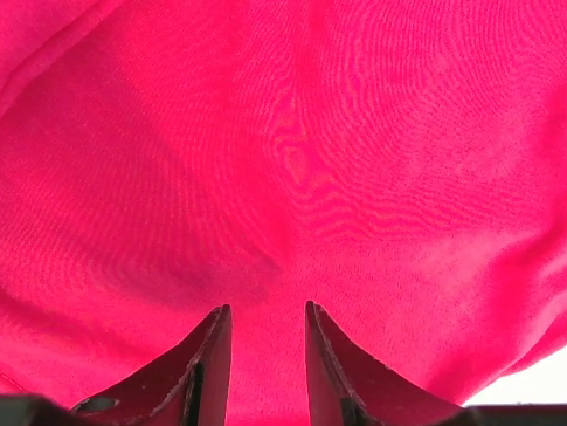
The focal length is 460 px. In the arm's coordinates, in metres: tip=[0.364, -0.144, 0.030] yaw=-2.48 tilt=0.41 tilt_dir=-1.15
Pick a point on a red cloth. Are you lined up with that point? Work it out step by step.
Red cloth: at (128, 157)
Going straight down, the gripper lands at: (261, 289)
Gap right in the picture ~ -0.038 m
Gap up in the picture ~ 0.051 m
Picture right, in the arm's axes = (cos(yaw), sin(yaw)) = (cos(-2.48), sin(-2.48)) = (-0.789, -0.614)
Picture up, in the arm's axes = (-sin(yaw), cos(yaw)) = (0.614, -0.789)
Move = gap right * picture right + gap up * picture up = -0.038 * (-0.789, -0.614) + 0.051 * (0.614, -0.789) = (0.061, -0.017) m
New position = tip + move = (0.364, -0.144) + (0.061, -0.017) = (0.425, -0.161) m
Distance to move = sqrt(0.061**2 + (-0.017)**2) = 0.063 m
Lined up (within 0.02 m)? 0.063 >= 0.02, so no
